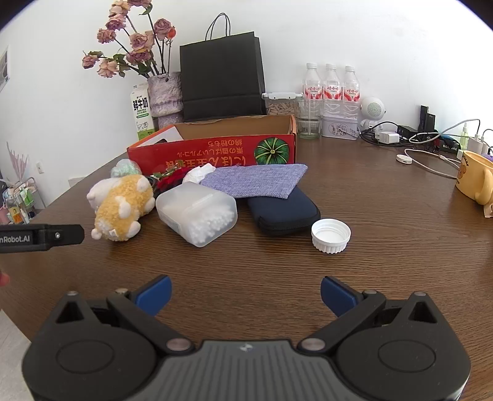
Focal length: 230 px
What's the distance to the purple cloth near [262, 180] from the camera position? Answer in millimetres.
295
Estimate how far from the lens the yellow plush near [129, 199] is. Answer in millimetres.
263
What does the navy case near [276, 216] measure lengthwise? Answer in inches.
2.8
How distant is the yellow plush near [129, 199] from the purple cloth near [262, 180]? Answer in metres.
0.175
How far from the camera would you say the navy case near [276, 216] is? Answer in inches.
9.3
